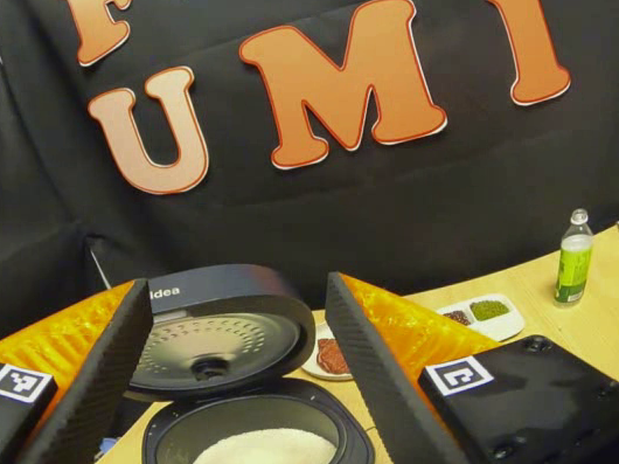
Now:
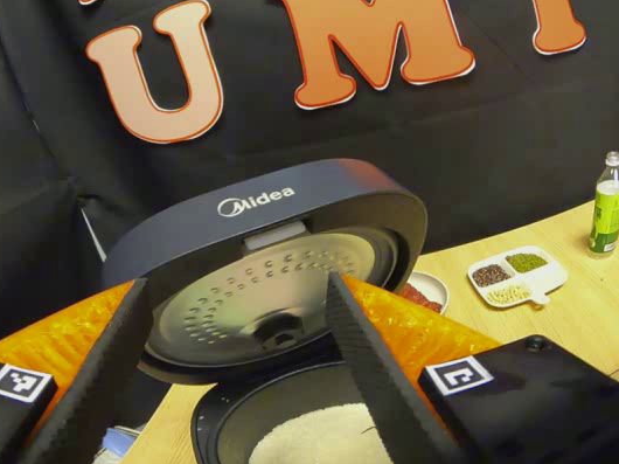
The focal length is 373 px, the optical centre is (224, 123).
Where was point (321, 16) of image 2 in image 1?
[295, 83]
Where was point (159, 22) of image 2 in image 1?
[149, 87]
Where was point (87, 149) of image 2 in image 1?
[93, 193]
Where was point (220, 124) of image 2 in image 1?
[207, 179]
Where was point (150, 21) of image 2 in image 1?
[141, 85]
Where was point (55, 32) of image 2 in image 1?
[61, 88]
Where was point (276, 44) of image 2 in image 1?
[253, 109]
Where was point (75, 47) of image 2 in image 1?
[79, 103]
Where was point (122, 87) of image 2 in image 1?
[120, 143]
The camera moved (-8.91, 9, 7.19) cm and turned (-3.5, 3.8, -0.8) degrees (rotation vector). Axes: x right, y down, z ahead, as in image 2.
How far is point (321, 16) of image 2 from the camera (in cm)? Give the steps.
In image 1: (295, 83)
Lens distortion: too large to triangulate
Depth ~ 66.7 cm
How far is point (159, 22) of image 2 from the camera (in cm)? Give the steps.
In image 1: (149, 87)
Lens distortion: too large to triangulate
Depth ~ 79.4 cm
